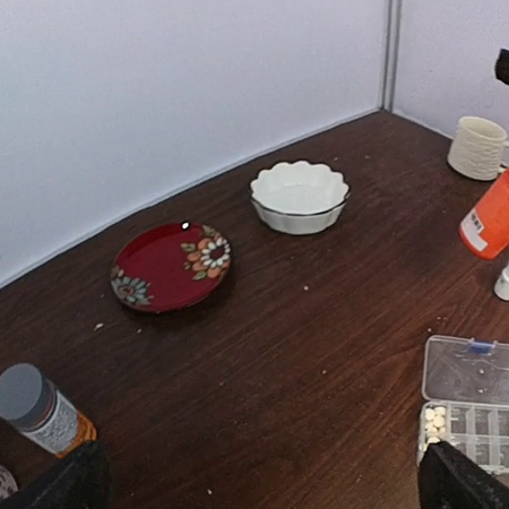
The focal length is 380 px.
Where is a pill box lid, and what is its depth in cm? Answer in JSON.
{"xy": [464, 370], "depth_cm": 34.3}
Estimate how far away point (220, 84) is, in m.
0.574
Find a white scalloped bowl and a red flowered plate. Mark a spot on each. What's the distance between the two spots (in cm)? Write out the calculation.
White scalloped bowl: at (299, 197), depth ≈ 55.7 cm
Red flowered plate: at (173, 265), depth ≈ 47.9 cm
Offset across the image ≈ 19.7 cm
Depth offset = 55.7 − 47.9 = 7.8 cm
Distance = √(offset across the image² + depth offset²) = √(19.7² + 7.8²) = 21.2 cm
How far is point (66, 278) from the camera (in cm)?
48.6
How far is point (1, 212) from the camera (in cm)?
45.7
